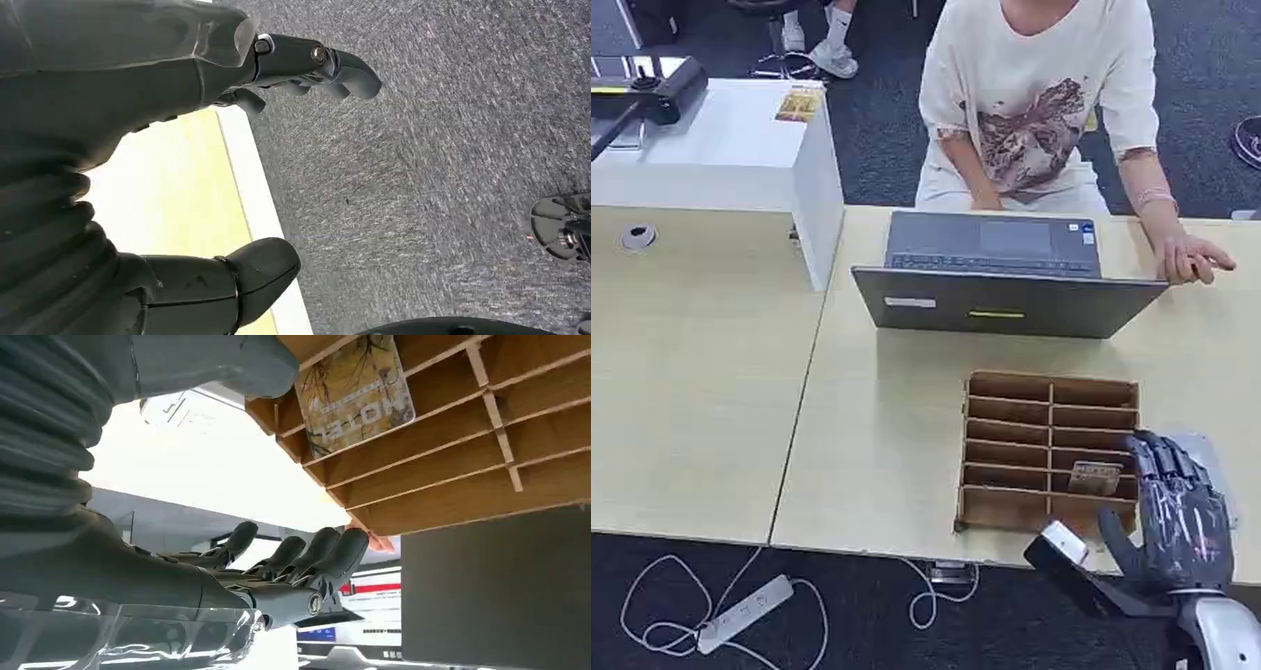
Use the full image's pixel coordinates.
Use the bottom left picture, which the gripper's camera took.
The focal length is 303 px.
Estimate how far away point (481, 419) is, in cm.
15.1
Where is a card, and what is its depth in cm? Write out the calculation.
Location: (352, 393)
Edges: (301, 412), (402, 372)
Span in pixels = sqrt((402 - 301)^2 + (412 - 372)^2) = 109 px
Real span: about 5.2 cm
Depth = focal length * real span / span in pixels = 303 * 5.2 / 109 = 14.5 cm
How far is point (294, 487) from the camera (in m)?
0.49
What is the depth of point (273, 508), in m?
0.60
